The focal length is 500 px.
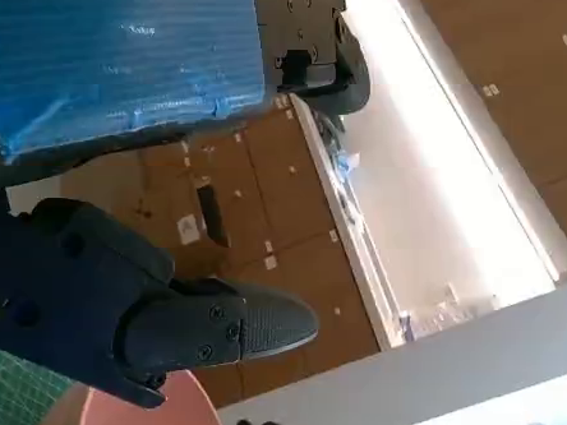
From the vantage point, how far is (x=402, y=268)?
203.4 cm

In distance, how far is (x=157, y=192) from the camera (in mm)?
2285

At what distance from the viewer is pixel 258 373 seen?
1.758m

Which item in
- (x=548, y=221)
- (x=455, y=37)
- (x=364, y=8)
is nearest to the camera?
(x=548, y=221)

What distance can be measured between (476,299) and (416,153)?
2.373ft

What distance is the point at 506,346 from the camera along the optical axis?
0.950 meters

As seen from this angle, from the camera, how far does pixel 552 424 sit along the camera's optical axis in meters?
1.029

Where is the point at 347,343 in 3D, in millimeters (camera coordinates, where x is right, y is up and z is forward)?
(217, -443, 1695)

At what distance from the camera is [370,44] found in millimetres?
2710

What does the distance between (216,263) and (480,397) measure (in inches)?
49.23

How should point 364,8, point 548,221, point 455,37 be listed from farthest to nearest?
point 364,8 > point 455,37 > point 548,221

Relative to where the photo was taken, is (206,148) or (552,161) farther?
(206,148)

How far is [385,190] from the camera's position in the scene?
2.241 metres

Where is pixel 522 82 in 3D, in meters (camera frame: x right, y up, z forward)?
(0.895, 0.487, 1.872)

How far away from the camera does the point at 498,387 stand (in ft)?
3.009

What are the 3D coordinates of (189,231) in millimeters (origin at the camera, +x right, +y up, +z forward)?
(-354, -72, 1888)

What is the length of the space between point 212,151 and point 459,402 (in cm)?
164.1

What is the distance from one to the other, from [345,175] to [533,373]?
148.6 cm

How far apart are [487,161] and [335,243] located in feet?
2.285

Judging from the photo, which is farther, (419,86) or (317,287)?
(419,86)

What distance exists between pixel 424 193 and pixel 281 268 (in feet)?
2.392

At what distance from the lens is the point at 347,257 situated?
6.063ft
